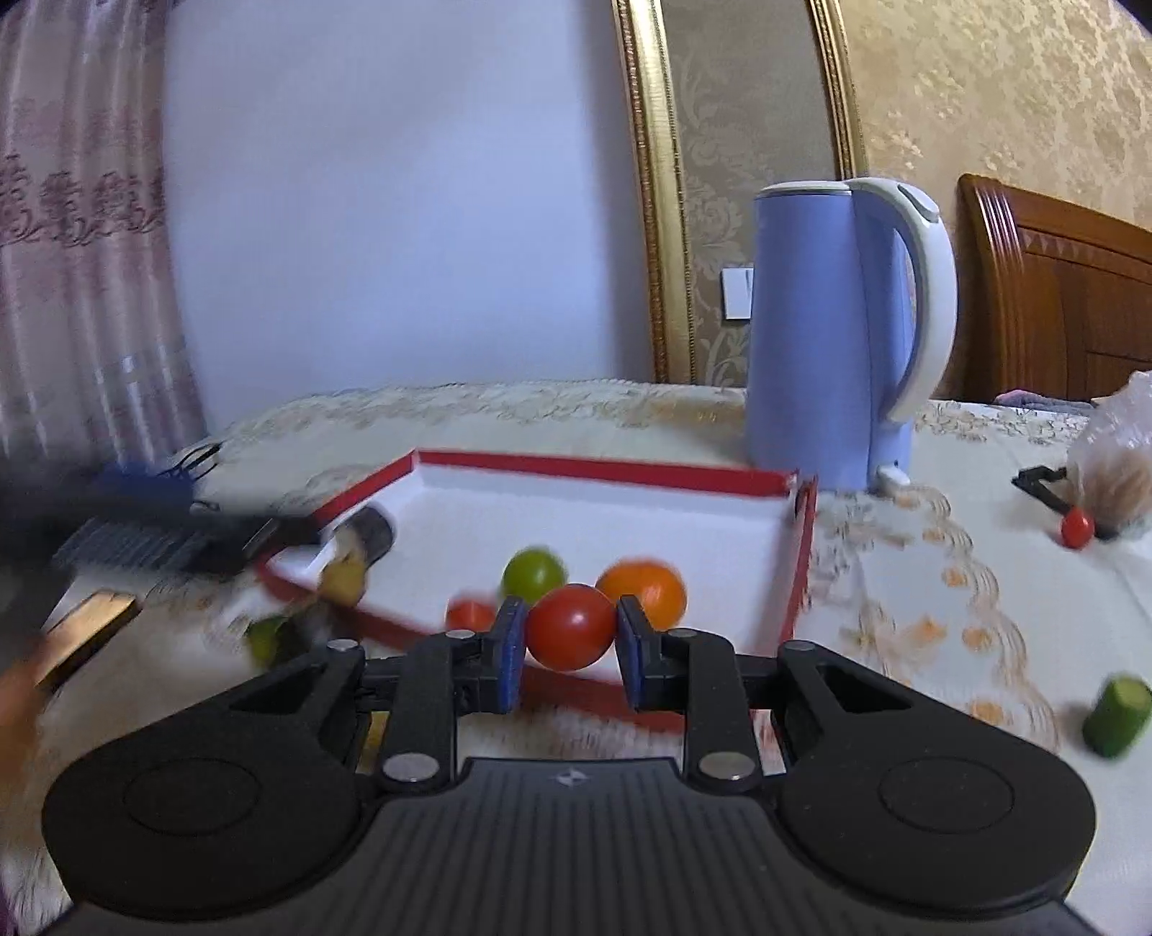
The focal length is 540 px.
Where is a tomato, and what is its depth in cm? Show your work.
Pixel: (569, 628)
Edges: (570, 585), (570, 670)
Apparent size = 670 - 585 = 85 px
Physical size ≈ 2.2 cm
Depth = focal length * physical size / apparent size = 540 * 2.2 / 85 = 14.0 cm
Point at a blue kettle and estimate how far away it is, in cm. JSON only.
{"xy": [842, 362], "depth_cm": 34.4}
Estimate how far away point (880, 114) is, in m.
0.709
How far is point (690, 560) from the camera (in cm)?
31.3
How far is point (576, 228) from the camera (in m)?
0.955
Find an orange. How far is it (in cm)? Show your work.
Pixel: (649, 579)
Edges: (612, 565), (684, 612)
Apparent size = sqrt((684 - 612)^2 + (612 - 565)^2) = 86 px
Physical size ≈ 4.2 cm
Depth = focal length * physical size / apparent size = 540 * 4.2 / 86 = 26.4 cm
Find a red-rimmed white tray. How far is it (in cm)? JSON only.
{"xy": [734, 531], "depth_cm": 33.4}
